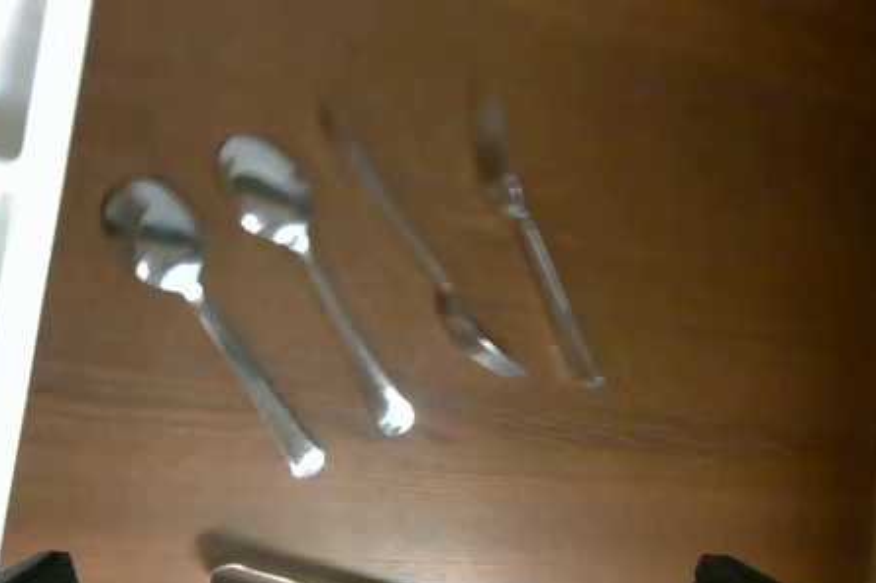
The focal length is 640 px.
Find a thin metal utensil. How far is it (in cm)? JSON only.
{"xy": [503, 185], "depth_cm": 40.5}
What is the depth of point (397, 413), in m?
0.39
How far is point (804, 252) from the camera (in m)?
0.48
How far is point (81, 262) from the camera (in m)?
0.33
